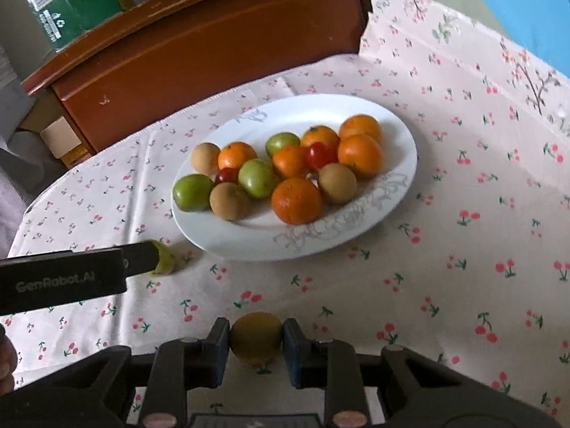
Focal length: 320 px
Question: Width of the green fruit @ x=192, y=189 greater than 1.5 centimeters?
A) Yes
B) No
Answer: A)

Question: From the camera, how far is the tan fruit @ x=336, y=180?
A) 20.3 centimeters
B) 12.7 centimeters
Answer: A)

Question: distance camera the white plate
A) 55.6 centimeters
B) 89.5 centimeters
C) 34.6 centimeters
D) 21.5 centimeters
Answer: D)

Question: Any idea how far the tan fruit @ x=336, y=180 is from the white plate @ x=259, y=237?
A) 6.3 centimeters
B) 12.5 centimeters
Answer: A)

